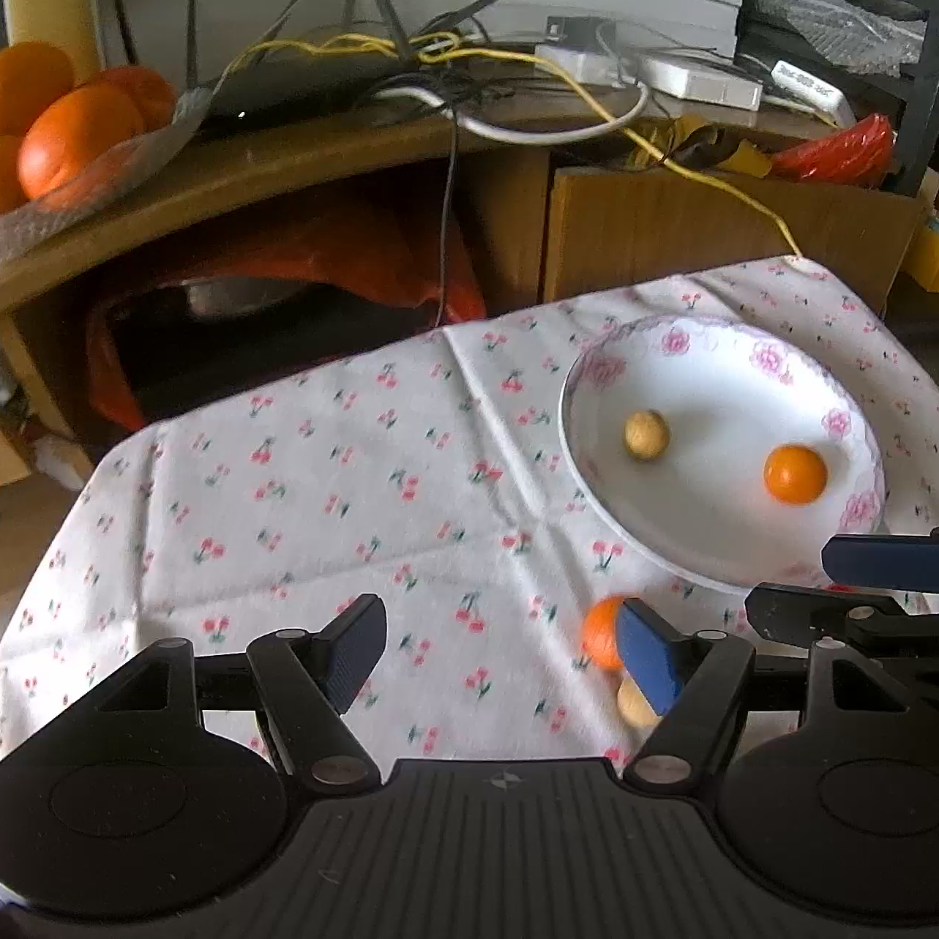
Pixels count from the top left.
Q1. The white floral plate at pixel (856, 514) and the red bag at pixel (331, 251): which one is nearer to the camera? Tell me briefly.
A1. Pretty sure it's the white floral plate.

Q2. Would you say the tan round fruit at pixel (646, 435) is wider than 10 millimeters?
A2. yep

